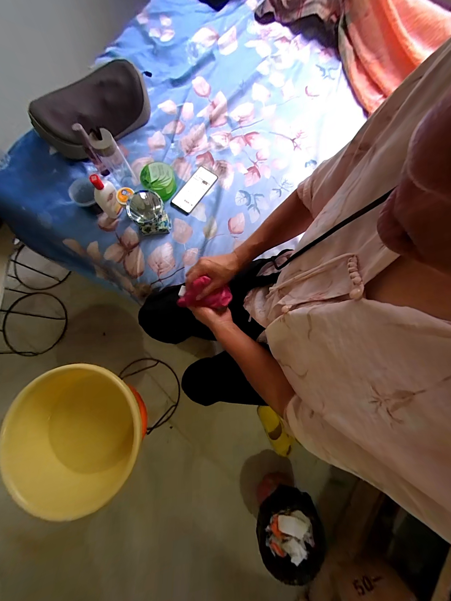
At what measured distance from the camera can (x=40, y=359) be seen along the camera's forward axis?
1114 millimetres

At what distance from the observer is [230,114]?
0.734 m

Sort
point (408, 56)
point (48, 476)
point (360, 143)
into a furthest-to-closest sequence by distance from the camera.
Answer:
point (408, 56), point (48, 476), point (360, 143)

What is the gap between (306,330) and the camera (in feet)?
0.864

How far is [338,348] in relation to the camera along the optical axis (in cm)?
22.4

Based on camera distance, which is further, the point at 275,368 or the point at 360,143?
the point at 275,368

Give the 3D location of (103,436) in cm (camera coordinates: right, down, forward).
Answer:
(-41.2, 45.7, 72.3)

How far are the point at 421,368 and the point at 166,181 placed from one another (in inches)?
28.08

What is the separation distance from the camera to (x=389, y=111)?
0.221 metres

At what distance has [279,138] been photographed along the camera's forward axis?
2.355 feet

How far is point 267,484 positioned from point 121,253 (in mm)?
1147

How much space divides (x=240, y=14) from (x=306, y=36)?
0.837 ft

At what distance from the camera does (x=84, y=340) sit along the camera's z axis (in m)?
1.096

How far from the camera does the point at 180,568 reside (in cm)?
101.2

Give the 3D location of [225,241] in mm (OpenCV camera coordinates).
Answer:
(1, -182, 668)

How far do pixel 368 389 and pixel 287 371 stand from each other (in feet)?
0.463

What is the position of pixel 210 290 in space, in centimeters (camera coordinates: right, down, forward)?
(-3.5, -2.2, 48.5)

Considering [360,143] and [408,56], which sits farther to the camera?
[408,56]

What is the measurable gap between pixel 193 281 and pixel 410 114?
0.386 metres

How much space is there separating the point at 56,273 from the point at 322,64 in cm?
151.2

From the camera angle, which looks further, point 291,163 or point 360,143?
point 291,163

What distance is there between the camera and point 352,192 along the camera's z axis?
0.251 metres

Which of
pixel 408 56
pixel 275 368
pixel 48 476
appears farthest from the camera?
pixel 408 56
